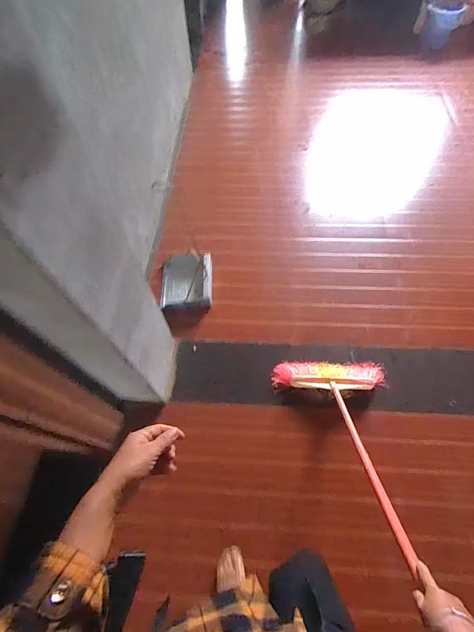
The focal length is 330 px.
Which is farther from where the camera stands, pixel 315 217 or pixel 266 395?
pixel 315 217

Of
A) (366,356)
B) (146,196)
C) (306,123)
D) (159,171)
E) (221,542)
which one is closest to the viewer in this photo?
(221,542)

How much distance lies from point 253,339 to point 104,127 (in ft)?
3.15

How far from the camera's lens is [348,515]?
1131 millimetres

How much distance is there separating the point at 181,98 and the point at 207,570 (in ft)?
7.72

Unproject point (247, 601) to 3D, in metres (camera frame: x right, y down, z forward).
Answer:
(0.016, 0.429, 0.489)

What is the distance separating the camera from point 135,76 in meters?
1.30

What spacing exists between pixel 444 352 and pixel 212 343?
92.5 centimetres

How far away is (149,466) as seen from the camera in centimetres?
40.6

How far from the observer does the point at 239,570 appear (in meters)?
1.00

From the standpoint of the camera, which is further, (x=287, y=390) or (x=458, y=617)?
(x=287, y=390)

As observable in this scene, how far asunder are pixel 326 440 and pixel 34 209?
115.1cm

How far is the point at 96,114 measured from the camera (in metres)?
1.02

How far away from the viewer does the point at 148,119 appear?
1459 millimetres

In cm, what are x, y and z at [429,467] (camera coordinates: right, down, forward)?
(69.6, 54.8, 117.6)

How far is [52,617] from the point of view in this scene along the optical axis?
0.28 meters

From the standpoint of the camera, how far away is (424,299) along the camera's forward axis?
1.54m

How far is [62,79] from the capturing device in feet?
2.57

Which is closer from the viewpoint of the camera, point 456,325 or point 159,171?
point 456,325

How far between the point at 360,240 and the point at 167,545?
5.144 ft

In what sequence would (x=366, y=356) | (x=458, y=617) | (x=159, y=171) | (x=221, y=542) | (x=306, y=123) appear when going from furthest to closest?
(x=306, y=123), (x=159, y=171), (x=366, y=356), (x=221, y=542), (x=458, y=617)

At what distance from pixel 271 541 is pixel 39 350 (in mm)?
983

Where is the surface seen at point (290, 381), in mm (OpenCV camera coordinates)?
(210, 255, 1264)
